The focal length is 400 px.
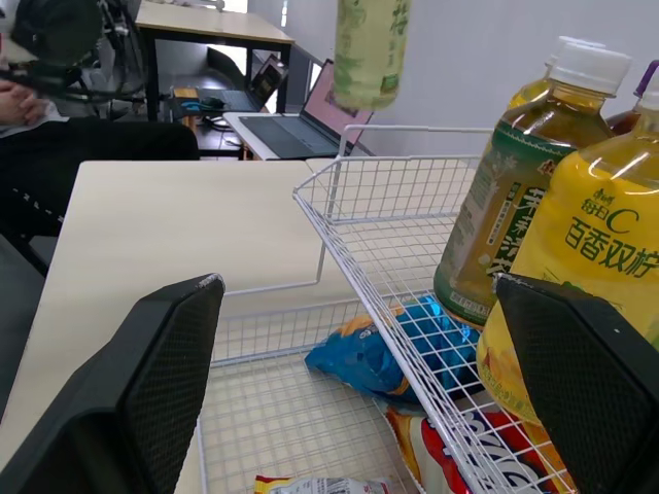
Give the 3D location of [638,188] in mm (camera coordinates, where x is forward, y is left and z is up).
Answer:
(135, -104, 20)

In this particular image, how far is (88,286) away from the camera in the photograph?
16.46 inches

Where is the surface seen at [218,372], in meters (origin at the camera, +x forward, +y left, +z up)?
(0.353, 0.099, -0.109)

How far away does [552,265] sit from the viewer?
0.159 meters

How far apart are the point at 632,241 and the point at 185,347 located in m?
0.146

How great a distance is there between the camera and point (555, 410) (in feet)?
0.256

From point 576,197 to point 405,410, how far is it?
212mm

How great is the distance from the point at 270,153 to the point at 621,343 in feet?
3.532

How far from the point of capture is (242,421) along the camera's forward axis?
0.316 m

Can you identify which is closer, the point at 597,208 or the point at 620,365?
the point at 620,365

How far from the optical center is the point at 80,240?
1.576 feet

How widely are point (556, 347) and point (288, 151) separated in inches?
42.82

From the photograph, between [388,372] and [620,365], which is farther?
[388,372]

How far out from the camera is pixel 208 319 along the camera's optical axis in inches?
3.55

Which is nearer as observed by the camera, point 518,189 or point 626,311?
point 626,311

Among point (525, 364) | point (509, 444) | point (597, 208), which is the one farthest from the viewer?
point (509, 444)

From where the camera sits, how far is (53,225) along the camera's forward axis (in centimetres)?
103.4

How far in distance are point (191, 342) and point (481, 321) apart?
0.190 metres

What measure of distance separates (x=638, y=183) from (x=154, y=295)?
0.153m

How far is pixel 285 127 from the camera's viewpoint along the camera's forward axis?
1.267 metres

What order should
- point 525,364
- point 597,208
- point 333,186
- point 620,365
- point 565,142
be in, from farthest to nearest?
point 333,186 → point 565,142 → point 597,208 → point 525,364 → point 620,365

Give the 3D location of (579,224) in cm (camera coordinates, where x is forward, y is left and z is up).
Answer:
(14.7, -9.1, 0.9)

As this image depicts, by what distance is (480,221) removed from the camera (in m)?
0.208
